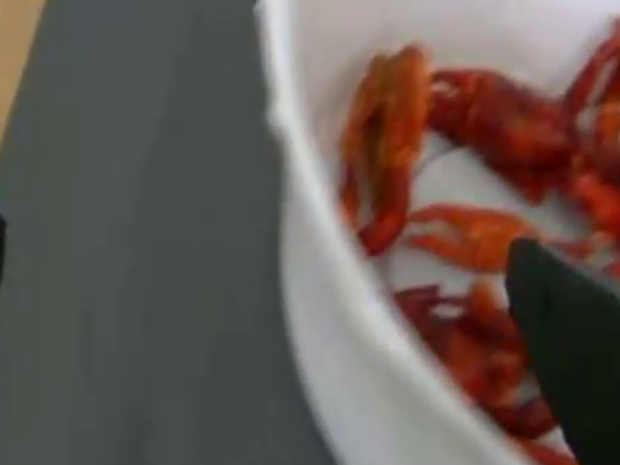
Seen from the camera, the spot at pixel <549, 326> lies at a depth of 12.2 centimeters.
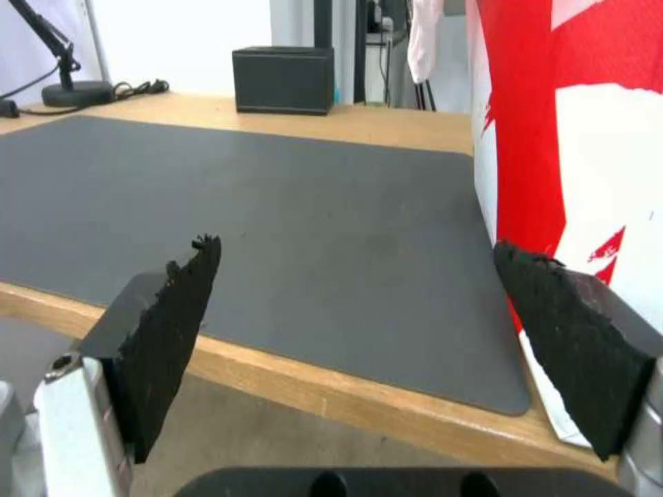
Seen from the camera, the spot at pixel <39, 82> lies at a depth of 103.8 centimeters.
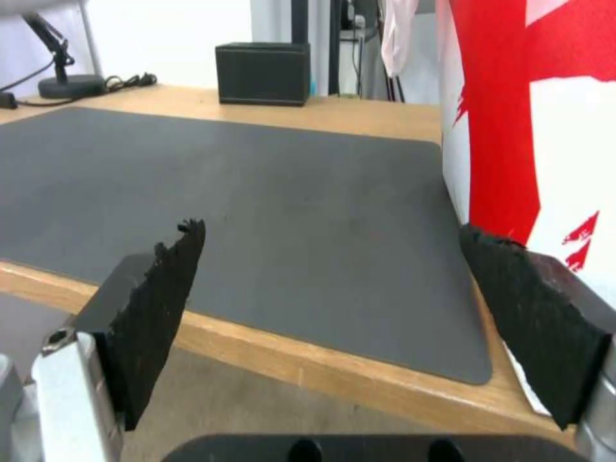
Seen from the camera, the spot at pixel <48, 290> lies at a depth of 30.3 centimeters.
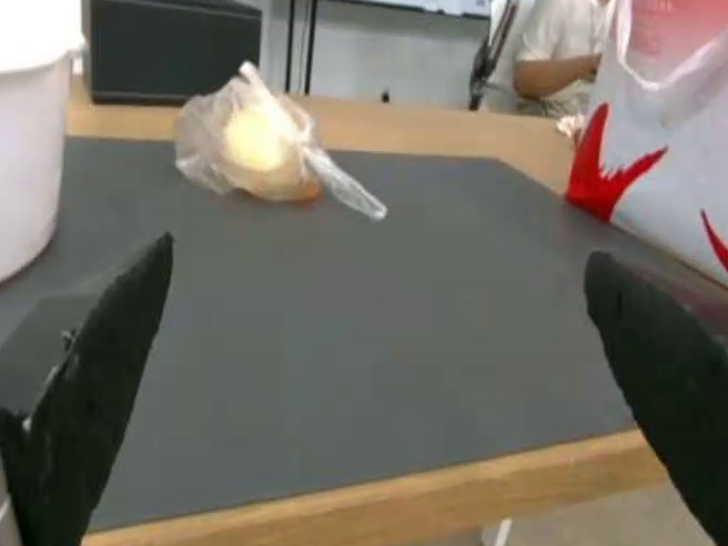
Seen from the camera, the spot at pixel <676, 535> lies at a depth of 149.5 centimeters.
